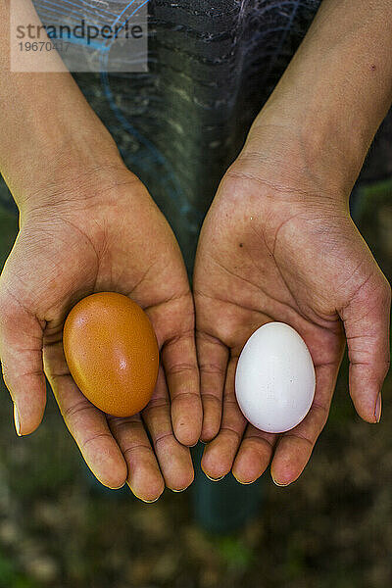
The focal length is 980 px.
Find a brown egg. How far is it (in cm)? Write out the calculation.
Position in the image: (112, 353)
Edges: (94, 294), (130, 416)
Size in the image = sqrt((130 - 94)^2 + (416 - 294)^2) = 127 px
Actual size: about 5.9 cm
Depth = focal length * actual size / size in the image = 980 * 5.9 / 127 = 45.5 cm
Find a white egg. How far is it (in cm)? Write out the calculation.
Position in the image: (274, 378)
Edges: (274, 432), (275, 322)
Size in the image = sqrt((275 - 274)^2 + (432 - 322)^2) = 110 px
Actual size: about 5.1 cm
Depth = focal length * actual size / size in the image = 980 * 5.1 / 110 = 45.4 cm
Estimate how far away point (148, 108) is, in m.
0.511
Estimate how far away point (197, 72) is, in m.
0.477
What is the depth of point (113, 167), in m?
0.492
